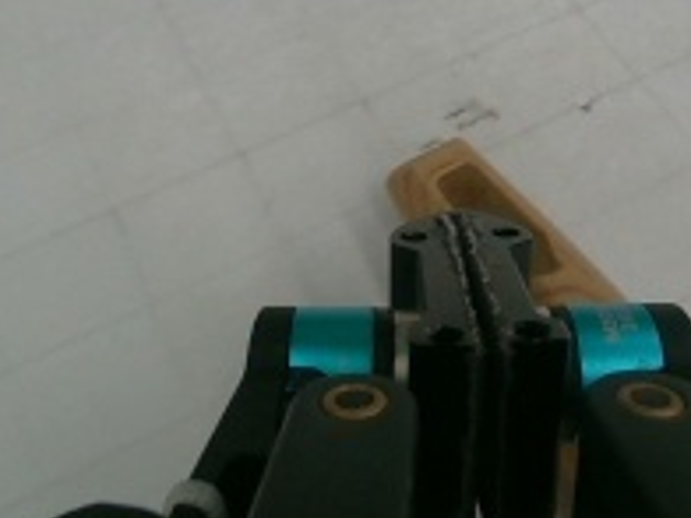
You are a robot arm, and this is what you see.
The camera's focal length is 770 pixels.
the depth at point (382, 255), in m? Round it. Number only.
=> 0.13
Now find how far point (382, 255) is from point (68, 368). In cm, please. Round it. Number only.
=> 5
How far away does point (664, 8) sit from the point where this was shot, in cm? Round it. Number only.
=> 15
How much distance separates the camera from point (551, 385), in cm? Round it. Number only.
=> 7
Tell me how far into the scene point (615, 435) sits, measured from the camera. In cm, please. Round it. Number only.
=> 6
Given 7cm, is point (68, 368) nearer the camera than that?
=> nope
